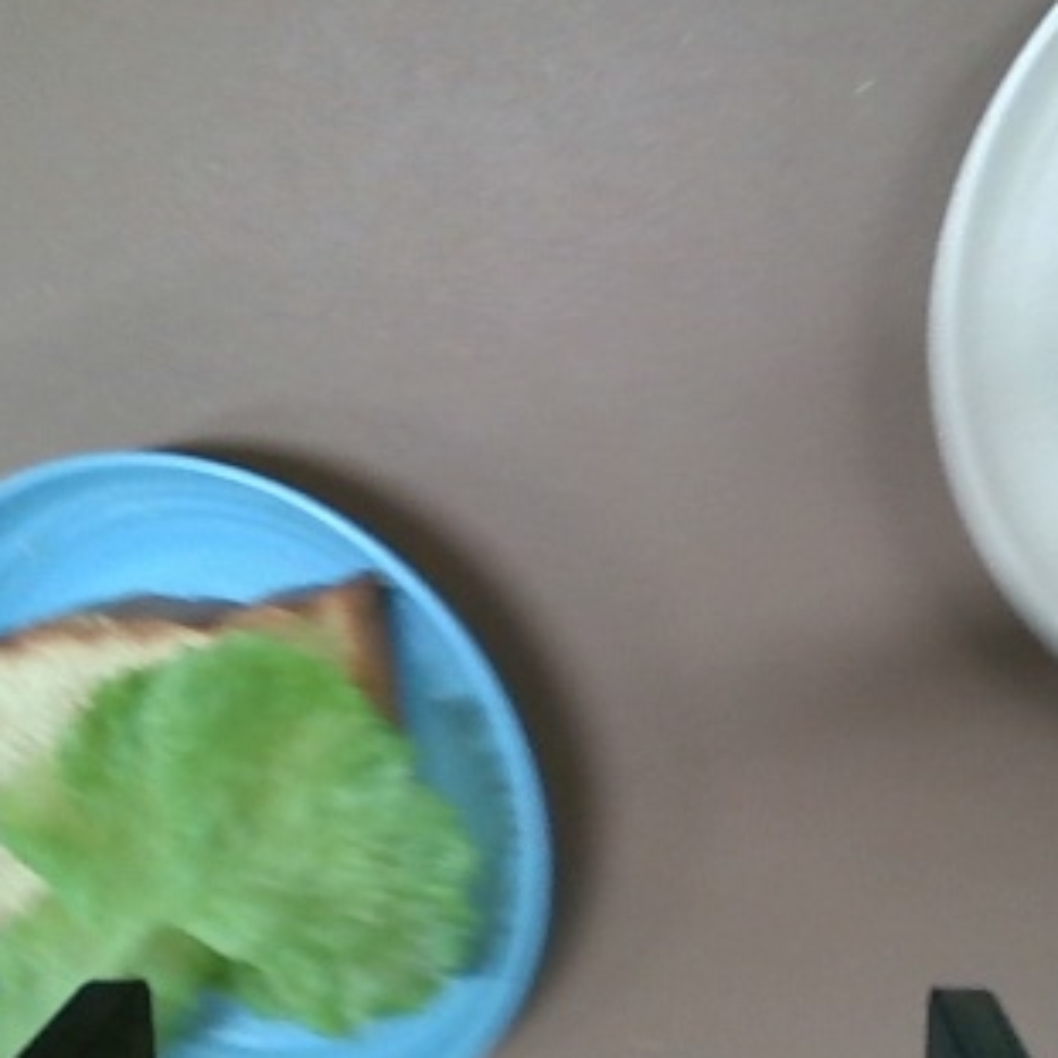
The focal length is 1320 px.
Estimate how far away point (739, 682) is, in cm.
32.6
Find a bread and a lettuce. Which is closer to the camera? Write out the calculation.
Bread: pixel (1, 702), depth ≈ 34.8 cm
Lettuce: pixel (236, 838), depth ≈ 31.6 cm
Compare the depths: 31.6 < 34.8
Closer: lettuce
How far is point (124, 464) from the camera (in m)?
0.32
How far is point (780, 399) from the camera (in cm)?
30.6
